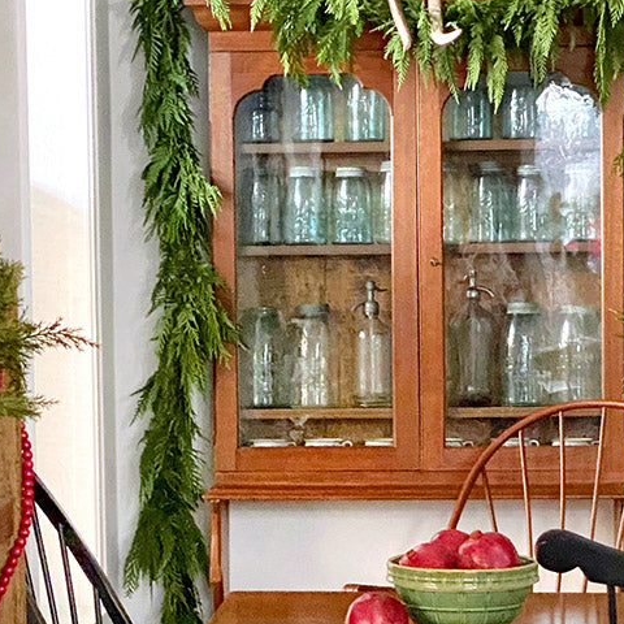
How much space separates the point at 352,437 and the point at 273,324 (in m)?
0.31

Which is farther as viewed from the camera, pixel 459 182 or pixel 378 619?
pixel 459 182

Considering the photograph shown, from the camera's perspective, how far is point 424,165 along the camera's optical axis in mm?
3478

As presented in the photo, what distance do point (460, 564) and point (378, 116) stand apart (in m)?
1.44

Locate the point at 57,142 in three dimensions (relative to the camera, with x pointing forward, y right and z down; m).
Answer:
(3.45, -0.55, -0.37)

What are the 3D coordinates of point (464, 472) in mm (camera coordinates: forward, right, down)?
(3490, 337, 353)

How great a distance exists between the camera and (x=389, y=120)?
353cm

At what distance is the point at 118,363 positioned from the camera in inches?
145

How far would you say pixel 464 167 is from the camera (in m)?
3.54

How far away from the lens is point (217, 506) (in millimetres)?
3624

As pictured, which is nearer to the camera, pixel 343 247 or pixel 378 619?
pixel 378 619

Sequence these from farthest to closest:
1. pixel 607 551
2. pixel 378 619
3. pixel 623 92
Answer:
pixel 623 92
pixel 378 619
pixel 607 551

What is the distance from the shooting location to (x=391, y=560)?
7.98ft

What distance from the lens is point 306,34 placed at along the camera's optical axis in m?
3.41

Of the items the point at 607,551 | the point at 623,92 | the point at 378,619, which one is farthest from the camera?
the point at 623,92

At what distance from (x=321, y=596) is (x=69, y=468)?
836 millimetres

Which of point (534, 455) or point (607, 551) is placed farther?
point (534, 455)

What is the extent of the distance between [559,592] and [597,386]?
0.78 metres

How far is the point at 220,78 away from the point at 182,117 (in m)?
0.12

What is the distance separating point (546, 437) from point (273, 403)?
0.62m

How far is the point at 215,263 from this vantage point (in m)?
3.57

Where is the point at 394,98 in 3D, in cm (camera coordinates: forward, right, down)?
(349, 18, -47)

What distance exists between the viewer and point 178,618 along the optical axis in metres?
3.63
